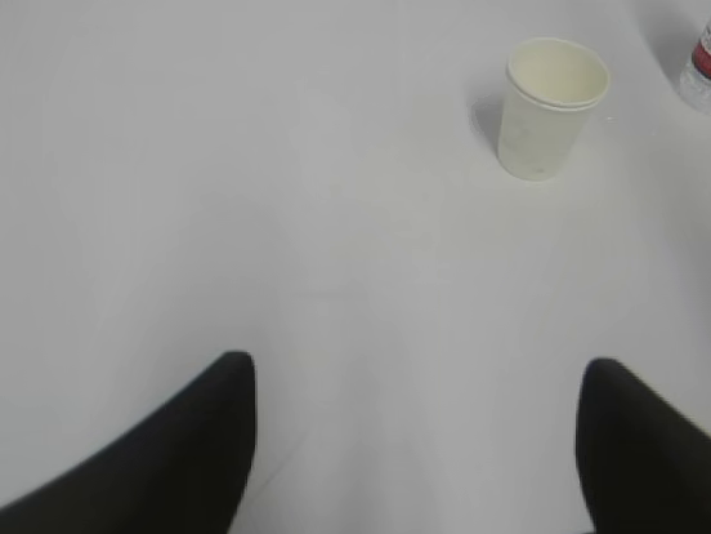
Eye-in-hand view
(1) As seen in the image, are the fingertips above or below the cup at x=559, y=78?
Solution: below
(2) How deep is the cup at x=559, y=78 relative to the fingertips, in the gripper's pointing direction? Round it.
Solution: 14 in
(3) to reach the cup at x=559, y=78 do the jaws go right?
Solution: yes
